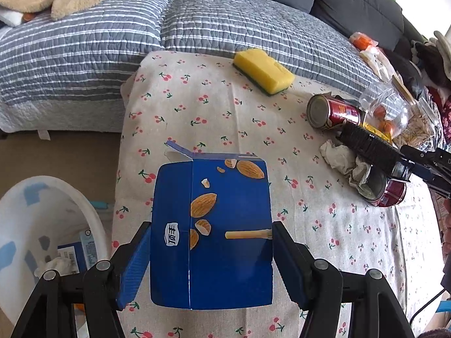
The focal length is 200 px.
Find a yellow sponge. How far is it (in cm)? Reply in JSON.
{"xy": [273, 78], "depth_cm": 25.1}
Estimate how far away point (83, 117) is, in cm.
39.0
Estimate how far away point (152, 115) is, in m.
0.219
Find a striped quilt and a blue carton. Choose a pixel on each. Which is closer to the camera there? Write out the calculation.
Striped quilt: at (80, 56), depth ≈ 26.0 cm
Blue carton: at (211, 243), depth ≈ 10.1 cm
Compare the depths: 10.1 < 26.0
Closer to the camera: blue carton
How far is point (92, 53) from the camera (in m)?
0.263
